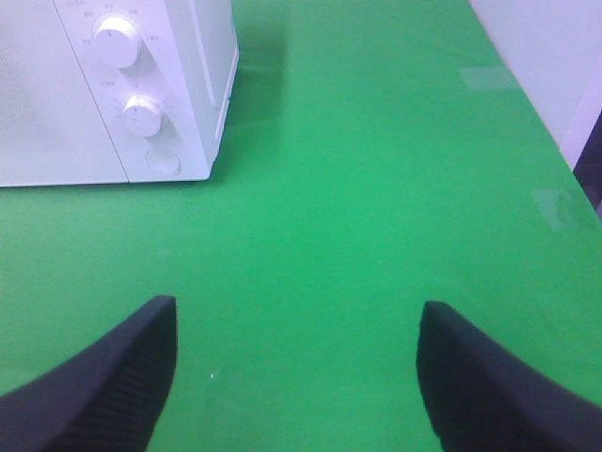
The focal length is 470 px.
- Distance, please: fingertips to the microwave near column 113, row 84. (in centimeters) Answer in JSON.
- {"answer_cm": 39.2}
